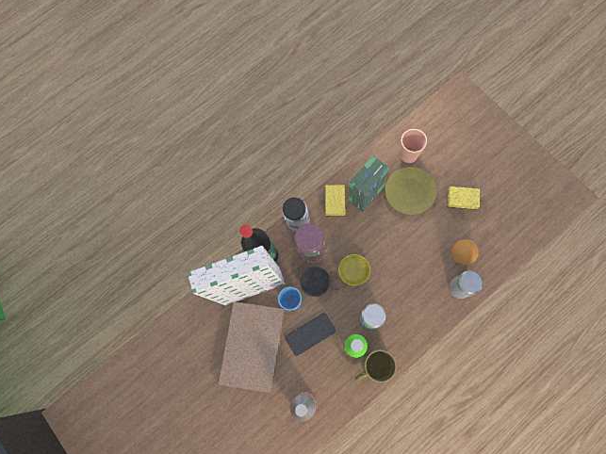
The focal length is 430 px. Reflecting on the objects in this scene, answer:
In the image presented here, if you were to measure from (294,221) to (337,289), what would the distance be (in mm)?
247

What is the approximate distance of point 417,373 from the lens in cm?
191.2

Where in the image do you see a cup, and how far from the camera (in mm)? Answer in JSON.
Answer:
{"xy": [412, 143], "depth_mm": 1390}

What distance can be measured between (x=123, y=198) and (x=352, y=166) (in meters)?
1.39

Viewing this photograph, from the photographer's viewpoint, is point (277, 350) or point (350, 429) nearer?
point (277, 350)

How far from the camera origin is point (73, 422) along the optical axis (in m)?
1.27

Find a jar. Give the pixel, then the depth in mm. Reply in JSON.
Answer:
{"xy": [295, 213], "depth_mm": 1254}

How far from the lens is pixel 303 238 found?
1.21 meters

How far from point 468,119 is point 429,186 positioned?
281 mm

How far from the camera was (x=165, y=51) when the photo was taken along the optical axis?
8.219 ft

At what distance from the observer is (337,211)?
1.35 metres

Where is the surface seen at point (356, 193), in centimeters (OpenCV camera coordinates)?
(15.8, -9.7, 126.5)

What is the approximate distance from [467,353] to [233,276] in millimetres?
1348

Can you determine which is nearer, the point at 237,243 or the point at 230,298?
the point at 230,298

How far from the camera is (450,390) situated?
1879 mm

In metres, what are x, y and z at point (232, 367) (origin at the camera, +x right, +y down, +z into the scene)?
(-0.207, 0.413, 1.250)

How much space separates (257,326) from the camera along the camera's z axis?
1277mm

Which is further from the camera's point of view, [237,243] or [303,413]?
[237,243]

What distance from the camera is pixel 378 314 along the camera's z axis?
45.79 inches

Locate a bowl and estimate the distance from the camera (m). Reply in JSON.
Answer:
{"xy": [315, 282], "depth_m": 1.322}
